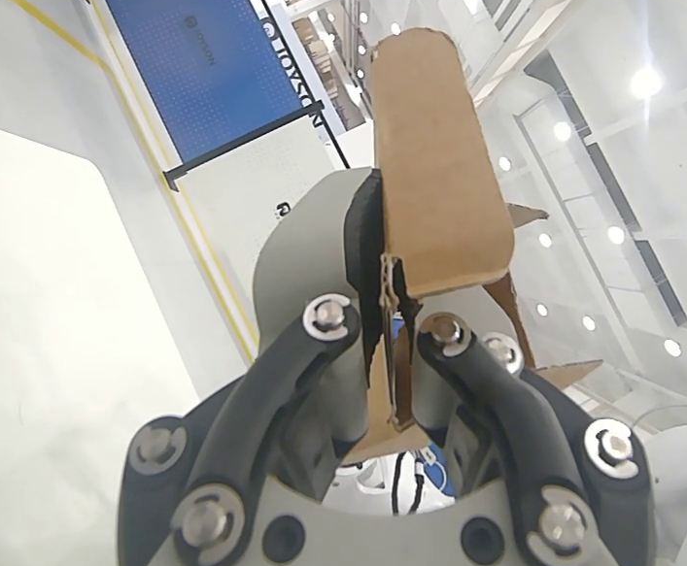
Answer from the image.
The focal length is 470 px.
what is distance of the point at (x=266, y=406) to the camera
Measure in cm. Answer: 8.0 centimetres.
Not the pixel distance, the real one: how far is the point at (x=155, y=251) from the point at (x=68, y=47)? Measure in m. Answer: 1.255 metres.
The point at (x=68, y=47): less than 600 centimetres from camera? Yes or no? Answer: Yes.
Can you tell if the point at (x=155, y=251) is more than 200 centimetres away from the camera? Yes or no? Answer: Yes.
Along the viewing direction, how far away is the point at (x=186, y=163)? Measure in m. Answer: 3.116 metres.
